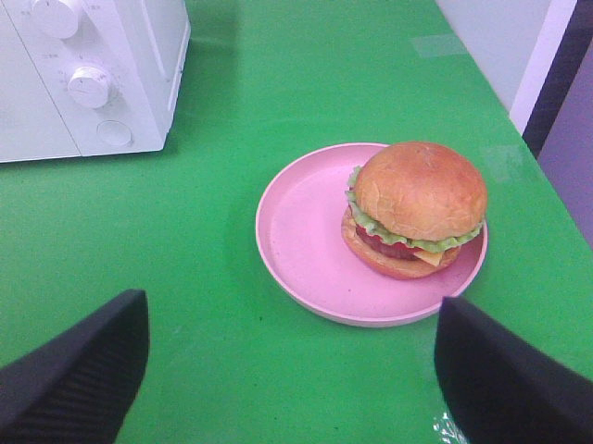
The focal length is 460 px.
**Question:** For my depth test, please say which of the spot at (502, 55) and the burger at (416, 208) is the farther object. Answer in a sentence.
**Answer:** Checking the spot at (502, 55) against the burger at (416, 208), the farther from the camera turns out to be the spot at (502, 55).

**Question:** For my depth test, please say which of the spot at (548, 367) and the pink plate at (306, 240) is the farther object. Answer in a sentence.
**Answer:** Checking the spot at (548, 367) against the pink plate at (306, 240), the farther from the camera turns out to be the pink plate at (306, 240).

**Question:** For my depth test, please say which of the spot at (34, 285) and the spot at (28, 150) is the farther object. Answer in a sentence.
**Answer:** Checking the spot at (34, 285) against the spot at (28, 150), the farther from the camera turns out to be the spot at (28, 150).

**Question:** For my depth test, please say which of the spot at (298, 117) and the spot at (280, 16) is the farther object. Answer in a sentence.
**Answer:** Checking the spot at (298, 117) against the spot at (280, 16), the farther from the camera turns out to be the spot at (280, 16).

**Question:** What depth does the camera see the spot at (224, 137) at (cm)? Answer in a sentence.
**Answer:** Looking through the camera, the spot at (224, 137) is about 56.1 centimeters away.

